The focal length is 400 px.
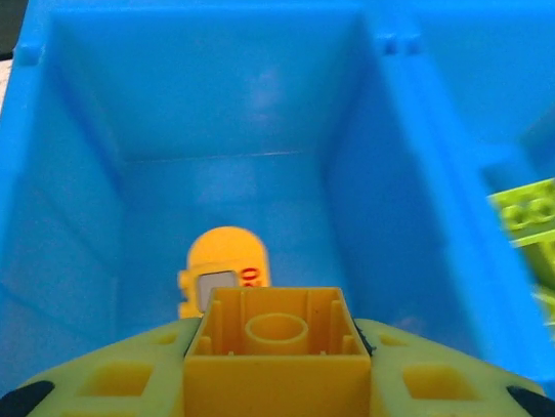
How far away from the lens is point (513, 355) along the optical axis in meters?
0.11

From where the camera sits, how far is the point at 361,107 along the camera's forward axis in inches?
7.34

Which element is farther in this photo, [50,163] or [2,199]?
[50,163]

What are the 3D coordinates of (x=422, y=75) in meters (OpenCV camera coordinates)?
(0.058, -0.054, 0.159)

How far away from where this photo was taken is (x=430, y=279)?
0.453 ft

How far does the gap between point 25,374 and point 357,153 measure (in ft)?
0.52

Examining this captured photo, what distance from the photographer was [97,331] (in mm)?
182

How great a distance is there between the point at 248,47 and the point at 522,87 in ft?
0.55

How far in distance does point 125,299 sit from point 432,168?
166mm

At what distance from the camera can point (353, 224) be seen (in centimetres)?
21.0

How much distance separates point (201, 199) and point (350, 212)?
0.09 meters

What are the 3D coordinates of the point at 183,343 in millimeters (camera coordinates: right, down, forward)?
(-18, 26, 77)

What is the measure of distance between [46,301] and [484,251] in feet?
0.48

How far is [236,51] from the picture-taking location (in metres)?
0.18

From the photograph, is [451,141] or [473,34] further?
[473,34]

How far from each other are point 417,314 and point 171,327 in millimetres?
99

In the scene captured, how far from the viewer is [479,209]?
132mm

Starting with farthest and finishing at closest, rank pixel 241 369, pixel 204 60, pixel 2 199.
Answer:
pixel 204 60
pixel 2 199
pixel 241 369

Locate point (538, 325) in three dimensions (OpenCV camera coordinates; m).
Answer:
(0.075, 0.033, 0.115)

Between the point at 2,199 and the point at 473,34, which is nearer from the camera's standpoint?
the point at 2,199

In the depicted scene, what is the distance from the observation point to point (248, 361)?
67 millimetres

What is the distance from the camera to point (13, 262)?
118mm

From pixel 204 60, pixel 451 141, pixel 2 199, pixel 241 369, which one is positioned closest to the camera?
pixel 241 369
